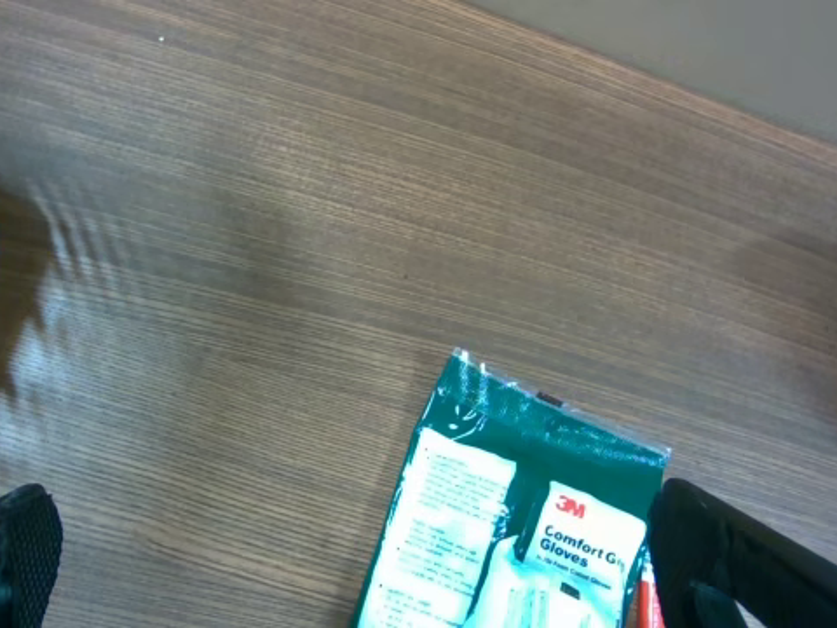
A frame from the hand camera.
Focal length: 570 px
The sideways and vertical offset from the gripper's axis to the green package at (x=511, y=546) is 3 inches to the right and 6 inches down.
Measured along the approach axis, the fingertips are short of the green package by 5 inches.
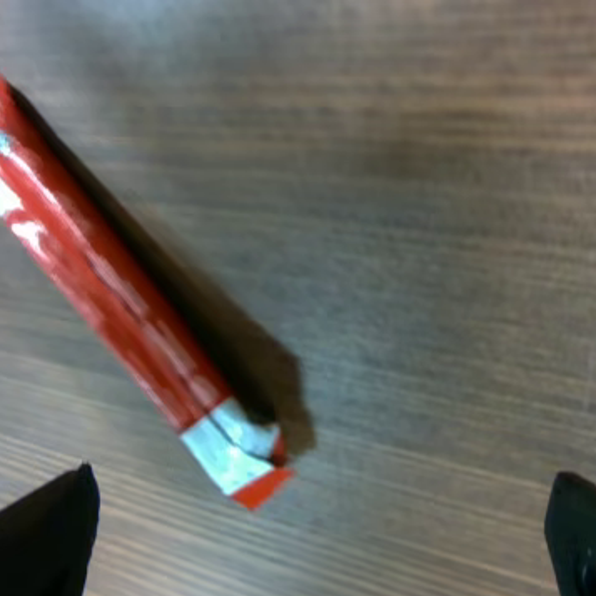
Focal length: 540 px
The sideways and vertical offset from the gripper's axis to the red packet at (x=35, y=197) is 3 inches to the left and 1 inch up.
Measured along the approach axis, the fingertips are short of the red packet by 3 inches.
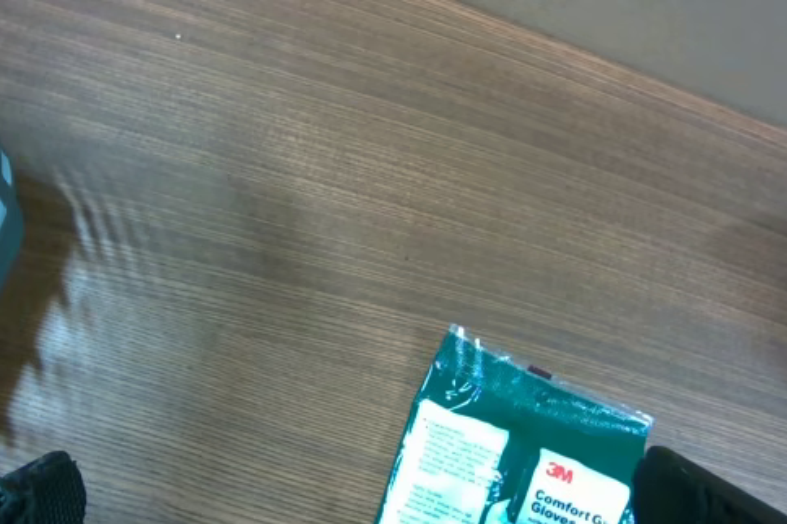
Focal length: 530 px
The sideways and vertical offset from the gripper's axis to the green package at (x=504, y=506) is 3 inches to the right and 6 inches down.
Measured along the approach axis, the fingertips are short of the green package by 5 inches.
